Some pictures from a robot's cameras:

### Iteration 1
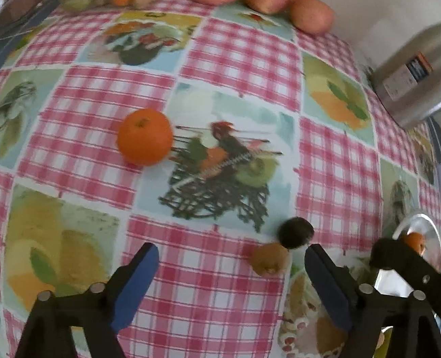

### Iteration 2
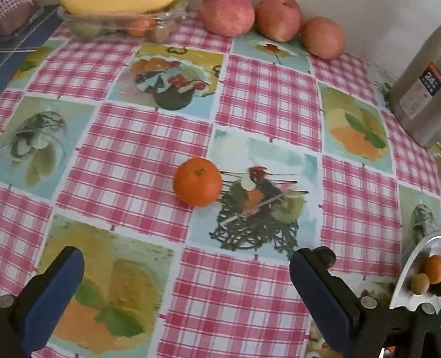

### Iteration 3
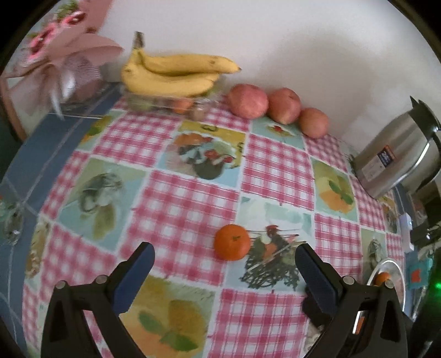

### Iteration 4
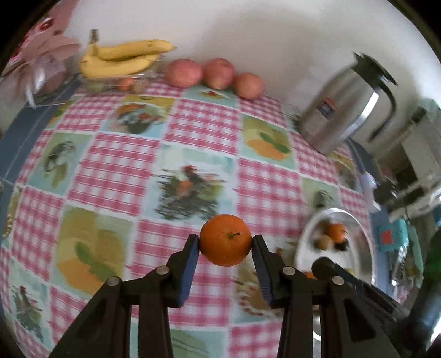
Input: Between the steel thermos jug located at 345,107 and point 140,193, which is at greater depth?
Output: The steel thermos jug located at 345,107
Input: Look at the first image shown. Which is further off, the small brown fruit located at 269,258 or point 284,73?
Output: Point 284,73
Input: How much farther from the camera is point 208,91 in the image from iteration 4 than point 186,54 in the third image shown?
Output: 114 mm
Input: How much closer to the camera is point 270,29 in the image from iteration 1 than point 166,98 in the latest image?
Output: 58 mm
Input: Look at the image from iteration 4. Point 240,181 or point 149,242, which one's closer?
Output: Point 149,242
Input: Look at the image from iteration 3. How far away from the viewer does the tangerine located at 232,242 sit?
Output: 160 mm
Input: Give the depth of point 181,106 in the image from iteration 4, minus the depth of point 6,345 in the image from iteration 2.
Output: 245 mm
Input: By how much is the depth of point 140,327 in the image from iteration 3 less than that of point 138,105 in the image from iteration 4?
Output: 134 mm
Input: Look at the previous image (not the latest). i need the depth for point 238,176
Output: 234 mm
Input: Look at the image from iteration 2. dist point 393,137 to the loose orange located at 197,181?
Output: 296 mm
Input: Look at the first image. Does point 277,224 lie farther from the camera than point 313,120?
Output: No
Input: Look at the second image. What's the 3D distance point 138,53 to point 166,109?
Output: 108 mm
